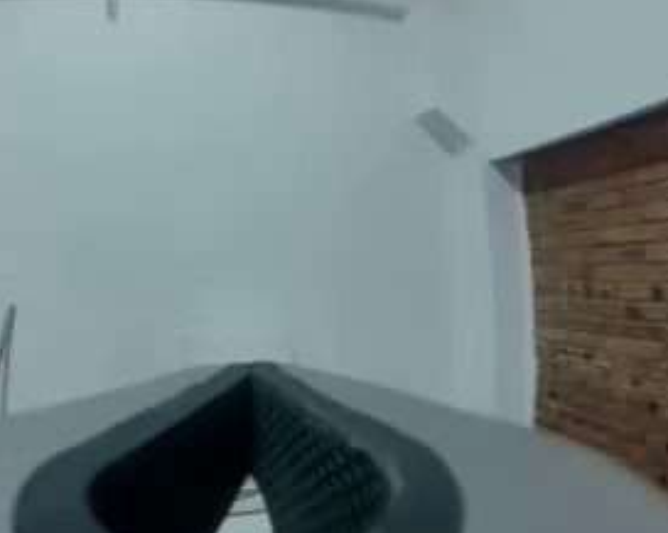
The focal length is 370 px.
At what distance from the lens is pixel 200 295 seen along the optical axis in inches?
44.40

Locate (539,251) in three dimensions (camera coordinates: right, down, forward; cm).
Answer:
(78.8, -3.1, 140.4)

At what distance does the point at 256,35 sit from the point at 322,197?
651 mm

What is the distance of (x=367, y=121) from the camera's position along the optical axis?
1.333 m

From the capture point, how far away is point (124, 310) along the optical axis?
1040 millimetres

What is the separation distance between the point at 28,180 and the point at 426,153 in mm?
1446

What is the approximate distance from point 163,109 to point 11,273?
73.0cm

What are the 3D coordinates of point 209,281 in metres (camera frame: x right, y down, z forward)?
(-0.385, 0.056, 1.137)

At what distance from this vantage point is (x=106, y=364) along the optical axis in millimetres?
1028

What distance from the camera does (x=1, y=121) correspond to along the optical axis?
831 mm

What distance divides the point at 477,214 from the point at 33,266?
1.553 m

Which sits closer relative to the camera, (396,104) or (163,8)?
(163,8)

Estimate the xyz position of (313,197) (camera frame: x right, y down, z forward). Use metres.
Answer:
(-0.068, -0.232, 1.257)

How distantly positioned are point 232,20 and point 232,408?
1406 millimetres

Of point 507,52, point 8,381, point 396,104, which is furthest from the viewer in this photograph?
point 396,104

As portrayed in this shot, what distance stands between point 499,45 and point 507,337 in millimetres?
1076

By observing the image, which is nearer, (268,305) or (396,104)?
(268,305)

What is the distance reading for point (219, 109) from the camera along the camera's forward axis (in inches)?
44.00

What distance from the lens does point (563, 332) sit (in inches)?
52.21

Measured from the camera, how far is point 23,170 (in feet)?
2.889

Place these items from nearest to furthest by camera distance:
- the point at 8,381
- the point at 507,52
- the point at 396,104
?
the point at 8,381 → the point at 507,52 → the point at 396,104

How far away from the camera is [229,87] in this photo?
1125 mm
